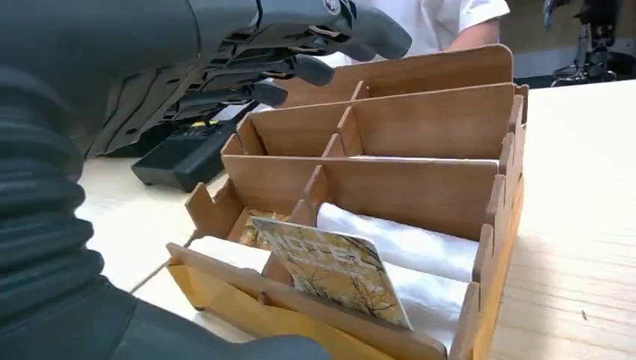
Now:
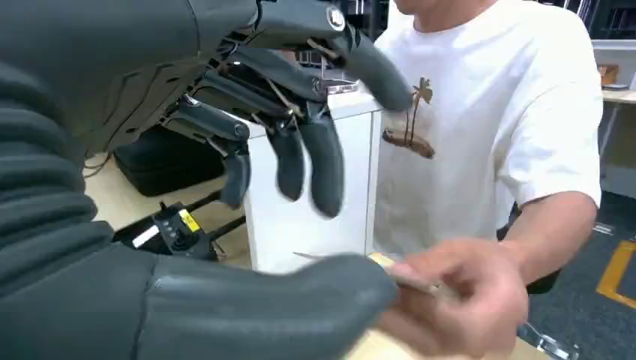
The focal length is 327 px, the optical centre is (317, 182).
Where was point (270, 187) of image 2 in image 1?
hidden
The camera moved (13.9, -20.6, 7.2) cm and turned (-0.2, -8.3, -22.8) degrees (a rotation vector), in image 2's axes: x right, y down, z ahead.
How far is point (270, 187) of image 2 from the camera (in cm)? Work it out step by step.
Match in image 1: hidden, so can't triangulate
Depth: about 37.5 cm
